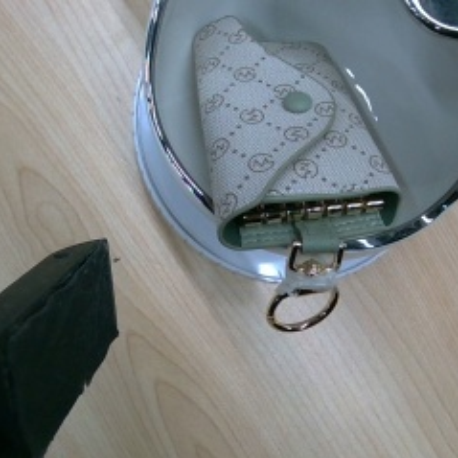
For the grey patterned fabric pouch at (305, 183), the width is 5.9 cm.
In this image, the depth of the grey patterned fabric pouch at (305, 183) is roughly 13.5 cm.
